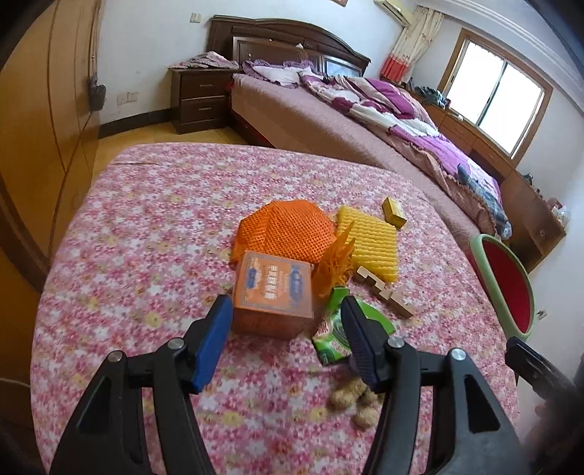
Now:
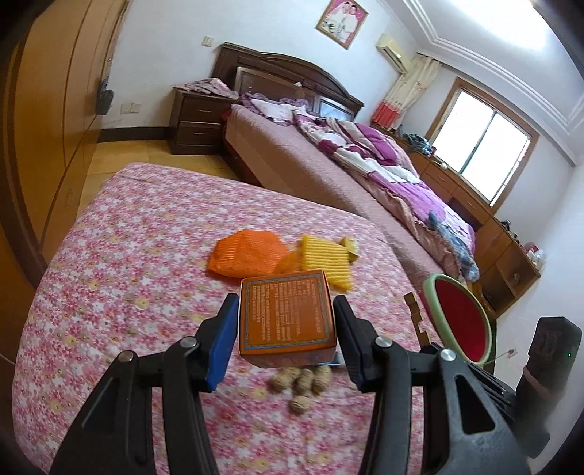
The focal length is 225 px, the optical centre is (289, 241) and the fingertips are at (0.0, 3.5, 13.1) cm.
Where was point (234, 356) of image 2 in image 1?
[282, 371]
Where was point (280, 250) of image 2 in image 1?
[322, 223]
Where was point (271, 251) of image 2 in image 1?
[311, 225]
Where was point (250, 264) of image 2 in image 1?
[287, 245]
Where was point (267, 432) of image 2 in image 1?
[329, 457]
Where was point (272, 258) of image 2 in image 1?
[314, 235]
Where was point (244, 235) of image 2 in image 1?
[274, 209]
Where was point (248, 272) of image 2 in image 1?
[286, 256]
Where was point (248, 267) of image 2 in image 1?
[285, 250]
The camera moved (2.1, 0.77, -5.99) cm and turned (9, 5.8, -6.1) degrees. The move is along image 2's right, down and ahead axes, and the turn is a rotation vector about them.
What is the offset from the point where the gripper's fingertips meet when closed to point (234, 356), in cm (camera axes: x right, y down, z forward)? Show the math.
Match in image 1: (282, 371)
Lens distortion: noticeable, but triangulation still works here
Without the rotation = (282, 371) rotated by (-9, -5.8, 6.1) degrees = (239, 422)
Disparity in y = 422 - 356 = 66 px
Pixels from centre = 422 - 241 = 181 px
Depth = (focal length * move down - pixels from centre * move ahead) / disparity = (225 * 0.77 - 181 * (-5.99)) / 66 = (173.25 - (-1084.19)) / 66 = 1257.44 / 66 = 19.1 cm
Right of the camera ≈ -5.3 cm
Down from the camera ≈ 11.0 cm
Offset = (right, down, depth) - fingertips = (-5.3, 11.0, 19.1) - (0.0, 3.5, 13.1) = (-5.3, 7.5, 6.0) cm
Between the fingers? no
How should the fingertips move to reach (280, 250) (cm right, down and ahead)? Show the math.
Match in image 1: (322, 223)
Lens distortion: small
Without the rotation = (322, 223) rotated by (-9, -5.8, 6.1) degrees = (299, 261)
Disparity in x = 299 - 280 = 19 px
Pixels from centre = 299 - 289 = 10 px
Depth = (focal length * move right - pixels from centre * move ahead) / disparity = (225 * 2.1 - 10 * (-5.99)) / 19 = (472.5 - (-59.9)) / 19 = 532.4 / 19 = 28.0 cm
Right of the camera = (x - centre x) * depth / focal length = (280 - 289) * 28.0 / 225 = -1.1 cm
Down from the camera = (y - centre y) * depth / focal length = (250 - 241) * 28.0 / 225 = 1.1 cm
Offset = (right, down, depth) - fingertips = (-1.1, 1.1, 28.0) - (0.0, 3.5, 13.1) = (-1.1, -2.4, 14.9) cm
Between the fingers? no
